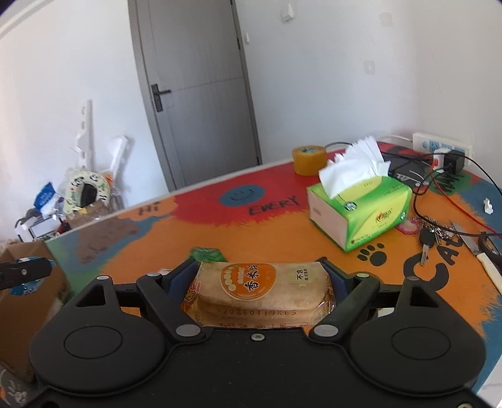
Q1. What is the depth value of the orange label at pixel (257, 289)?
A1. 0.105 meters.

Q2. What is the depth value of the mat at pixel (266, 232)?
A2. 0.360 meters.

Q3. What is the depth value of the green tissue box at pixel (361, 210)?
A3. 0.266 meters.

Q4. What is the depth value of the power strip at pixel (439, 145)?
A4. 0.460 meters.

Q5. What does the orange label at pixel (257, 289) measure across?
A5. 0.026 meters.

